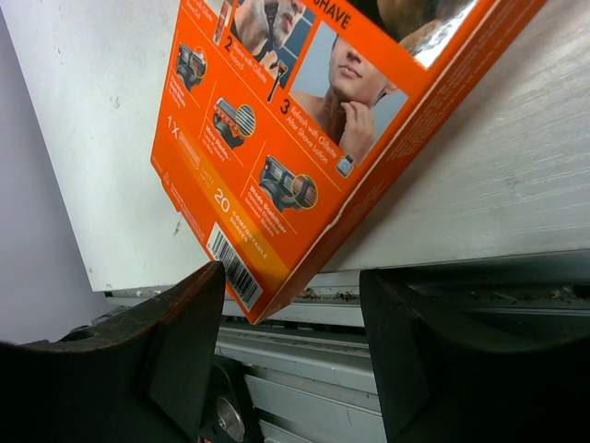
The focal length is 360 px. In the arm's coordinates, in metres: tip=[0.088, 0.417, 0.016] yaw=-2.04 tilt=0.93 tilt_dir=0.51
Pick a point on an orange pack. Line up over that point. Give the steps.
Orange pack: at (300, 105)
Spot straight below the gripper: (286, 266)
Error right in the picture ≈ 0.024 m
Error up in the picture ≈ 0.066 m
Picture right, in the arm's axes = (cos(yaw), sin(yaw)) = (cos(-2.04), sin(-2.04)) = (-0.452, -0.892)
Picture up, in the arm's axes = (-sin(yaw), cos(yaw)) = (0.892, -0.452)
Move = error right × picture right + error up × picture up = 0.024 × (-0.452, -0.892) + 0.066 × (0.892, -0.452) = (0.048, -0.051) m
Target = tip + move = (0.088, 0.417) + (0.048, -0.051) = (0.136, 0.366) m
Distance to move = √(0.048² + (-0.051)²) = 0.070 m
Lined up already (within 0.02 m)? 0.070 ≥ 0.02, so no
